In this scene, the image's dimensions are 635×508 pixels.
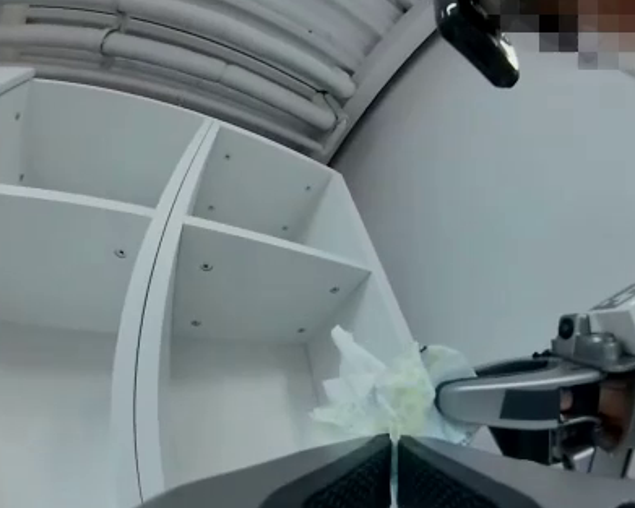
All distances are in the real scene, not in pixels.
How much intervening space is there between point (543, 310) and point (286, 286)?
51.1 centimetres

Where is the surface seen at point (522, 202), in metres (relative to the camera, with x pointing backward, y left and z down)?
(-0.473, -0.478, -0.157)

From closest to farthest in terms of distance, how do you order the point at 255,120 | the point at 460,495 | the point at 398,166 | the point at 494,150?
the point at 460,495
the point at 494,150
the point at 398,166
the point at 255,120

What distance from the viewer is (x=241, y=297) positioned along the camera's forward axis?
0.368 metres

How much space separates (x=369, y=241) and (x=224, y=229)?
250 mm

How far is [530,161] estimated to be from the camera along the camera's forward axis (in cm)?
47.8

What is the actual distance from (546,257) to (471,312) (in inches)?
8.87

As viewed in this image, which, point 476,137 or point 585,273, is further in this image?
point 476,137

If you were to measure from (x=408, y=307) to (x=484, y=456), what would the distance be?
0.695m

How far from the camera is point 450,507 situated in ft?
0.140

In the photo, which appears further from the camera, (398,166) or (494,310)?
(398,166)

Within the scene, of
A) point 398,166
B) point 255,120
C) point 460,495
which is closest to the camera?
point 460,495

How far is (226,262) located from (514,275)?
1.868ft

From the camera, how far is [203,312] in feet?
1.223

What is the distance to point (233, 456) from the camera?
307mm

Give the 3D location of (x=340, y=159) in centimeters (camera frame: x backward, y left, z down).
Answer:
(-142.9, -11.2, -54.1)

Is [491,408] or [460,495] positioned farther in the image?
[491,408]

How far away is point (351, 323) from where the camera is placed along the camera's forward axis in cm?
39.1

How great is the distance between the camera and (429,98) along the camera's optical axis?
0.903m

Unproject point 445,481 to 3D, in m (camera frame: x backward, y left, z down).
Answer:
(-0.048, -0.036, 0.071)

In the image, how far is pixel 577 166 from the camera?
0.367 metres

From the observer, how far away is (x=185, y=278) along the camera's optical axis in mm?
316

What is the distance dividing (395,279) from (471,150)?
1.586ft
